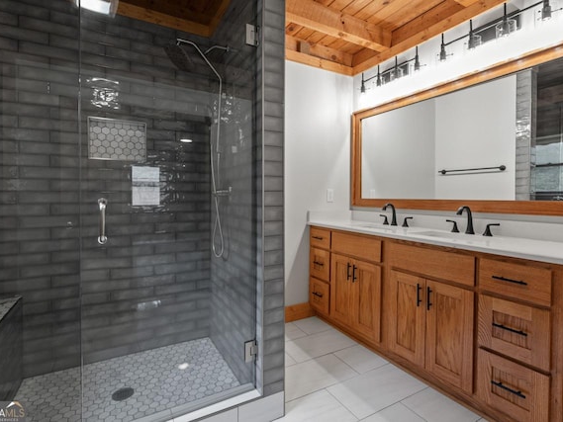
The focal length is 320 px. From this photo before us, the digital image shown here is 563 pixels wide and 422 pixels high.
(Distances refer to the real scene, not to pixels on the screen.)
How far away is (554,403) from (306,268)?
199 centimetres

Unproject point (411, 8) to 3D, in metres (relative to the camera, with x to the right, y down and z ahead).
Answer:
(1.05, -1.65, 2.56)

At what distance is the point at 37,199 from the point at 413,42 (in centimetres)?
307

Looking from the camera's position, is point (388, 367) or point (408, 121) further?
point (408, 121)

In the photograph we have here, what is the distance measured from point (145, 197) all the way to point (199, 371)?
3.85 ft

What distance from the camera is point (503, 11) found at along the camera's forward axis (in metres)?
2.12

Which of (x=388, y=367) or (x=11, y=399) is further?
(x=388, y=367)

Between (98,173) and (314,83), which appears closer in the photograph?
(98,173)

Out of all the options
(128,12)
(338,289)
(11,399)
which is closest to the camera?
(11,399)

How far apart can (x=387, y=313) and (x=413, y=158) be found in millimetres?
1372

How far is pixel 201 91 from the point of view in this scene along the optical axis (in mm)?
2232

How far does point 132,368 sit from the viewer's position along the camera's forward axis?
6.46ft

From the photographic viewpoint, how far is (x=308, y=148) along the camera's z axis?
3.05 meters

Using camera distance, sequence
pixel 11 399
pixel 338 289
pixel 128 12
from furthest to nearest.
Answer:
pixel 338 289 → pixel 128 12 → pixel 11 399

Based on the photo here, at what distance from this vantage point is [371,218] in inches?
123

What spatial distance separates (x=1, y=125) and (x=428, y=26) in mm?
3138

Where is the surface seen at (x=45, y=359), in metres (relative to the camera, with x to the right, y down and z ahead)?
(-1.46, 0.91, 1.94)

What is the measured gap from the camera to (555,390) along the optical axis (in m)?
1.38

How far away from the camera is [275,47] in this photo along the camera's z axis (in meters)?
1.70

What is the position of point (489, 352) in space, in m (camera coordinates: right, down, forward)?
(1.07, 0.73, 1.62)

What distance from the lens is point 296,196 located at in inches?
118

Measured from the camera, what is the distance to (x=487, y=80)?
7.25 ft

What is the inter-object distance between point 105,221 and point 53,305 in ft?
2.01
